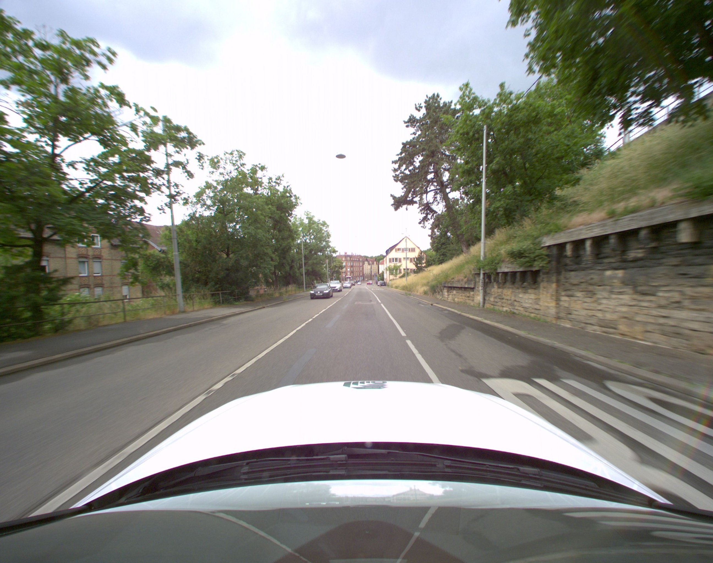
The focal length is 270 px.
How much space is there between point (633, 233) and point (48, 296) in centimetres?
1579

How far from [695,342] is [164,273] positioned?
22.0 metres

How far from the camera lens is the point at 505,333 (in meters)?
7.71

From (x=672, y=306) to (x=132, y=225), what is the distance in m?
15.1

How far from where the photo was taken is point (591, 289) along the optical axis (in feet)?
23.0

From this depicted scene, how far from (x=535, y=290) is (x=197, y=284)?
17.1 meters

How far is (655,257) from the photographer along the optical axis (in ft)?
18.0

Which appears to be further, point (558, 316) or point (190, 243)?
point (190, 243)

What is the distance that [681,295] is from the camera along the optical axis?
5.01 metres

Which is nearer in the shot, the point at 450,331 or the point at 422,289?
the point at 450,331

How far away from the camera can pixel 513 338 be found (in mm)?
6986

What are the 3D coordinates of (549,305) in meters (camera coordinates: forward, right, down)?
(8.40, 5.91, 0.80)

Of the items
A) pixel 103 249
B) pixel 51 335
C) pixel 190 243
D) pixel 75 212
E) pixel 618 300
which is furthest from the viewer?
pixel 103 249

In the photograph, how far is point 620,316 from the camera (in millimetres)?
6173

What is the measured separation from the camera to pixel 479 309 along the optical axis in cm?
1239

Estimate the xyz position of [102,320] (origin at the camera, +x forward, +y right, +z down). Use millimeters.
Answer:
(9628, -9362, 1436)

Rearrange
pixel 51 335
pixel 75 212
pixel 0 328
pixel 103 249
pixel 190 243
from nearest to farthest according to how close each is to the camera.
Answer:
pixel 0 328 → pixel 51 335 → pixel 75 212 → pixel 190 243 → pixel 103 249

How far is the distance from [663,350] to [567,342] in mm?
1437

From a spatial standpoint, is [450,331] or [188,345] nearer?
[188,345]

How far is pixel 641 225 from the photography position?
215 inches

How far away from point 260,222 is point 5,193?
15.1 meters

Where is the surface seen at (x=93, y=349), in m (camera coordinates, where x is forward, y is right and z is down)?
(6.52, -6.56, 1.68)

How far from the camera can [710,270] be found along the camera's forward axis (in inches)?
182
